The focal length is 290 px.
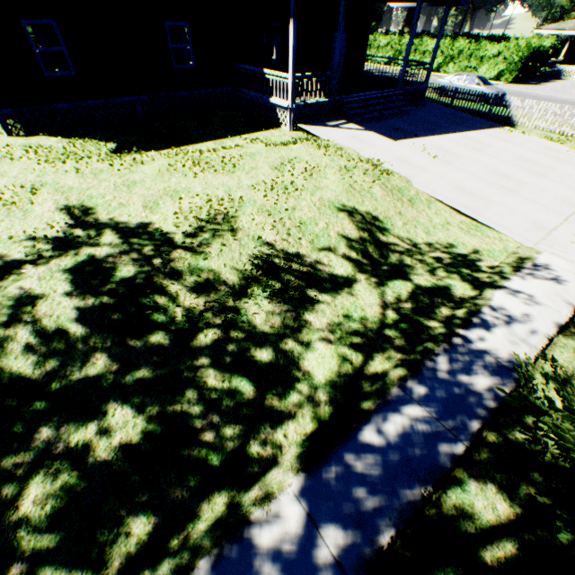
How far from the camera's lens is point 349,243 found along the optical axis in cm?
712

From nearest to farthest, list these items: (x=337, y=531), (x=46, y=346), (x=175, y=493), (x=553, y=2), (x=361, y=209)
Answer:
1. (x=337, y=531)
2. (x=175, y=493)
3. (x=46, y=346)
4. (x=361, y=209)
5. (x=553, y=2)

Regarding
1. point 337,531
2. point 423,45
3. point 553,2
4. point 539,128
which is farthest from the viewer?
point 553,2

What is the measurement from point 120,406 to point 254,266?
3.47m

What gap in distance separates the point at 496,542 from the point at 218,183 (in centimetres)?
894

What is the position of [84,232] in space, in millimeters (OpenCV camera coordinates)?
(-4644, -1266, 6590)

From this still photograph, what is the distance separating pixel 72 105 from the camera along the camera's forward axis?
1171 centimetres

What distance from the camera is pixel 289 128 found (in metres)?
13.0

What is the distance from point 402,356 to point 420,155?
31.4ft

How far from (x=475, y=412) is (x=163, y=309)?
18.0ft

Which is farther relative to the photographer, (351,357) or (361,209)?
(361,209)

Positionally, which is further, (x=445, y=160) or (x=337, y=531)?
(x=445, y=160)

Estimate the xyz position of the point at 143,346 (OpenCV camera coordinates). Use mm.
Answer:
(-2494, 1018, 4973)

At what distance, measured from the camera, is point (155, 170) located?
891cm

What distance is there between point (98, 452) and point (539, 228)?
1153 centimetres

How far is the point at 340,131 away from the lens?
41.3 feet

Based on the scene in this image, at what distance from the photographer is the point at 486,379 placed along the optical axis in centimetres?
472

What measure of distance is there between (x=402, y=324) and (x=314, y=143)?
27.3 feet

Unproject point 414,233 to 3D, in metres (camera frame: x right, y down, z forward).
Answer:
(3.52, -1.51, 7.96)

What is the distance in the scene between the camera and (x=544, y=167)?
11516 mm

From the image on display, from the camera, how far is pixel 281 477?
3.65 m

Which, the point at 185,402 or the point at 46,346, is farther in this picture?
the point at 46,346

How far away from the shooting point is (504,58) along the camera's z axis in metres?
27.8
